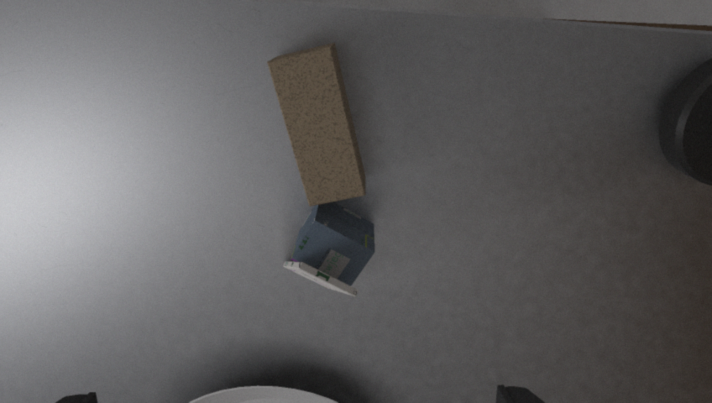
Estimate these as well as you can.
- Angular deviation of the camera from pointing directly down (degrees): 24
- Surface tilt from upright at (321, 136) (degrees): 90
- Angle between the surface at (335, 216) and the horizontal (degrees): 90
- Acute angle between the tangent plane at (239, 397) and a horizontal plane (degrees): 29
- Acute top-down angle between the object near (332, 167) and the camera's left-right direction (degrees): 77
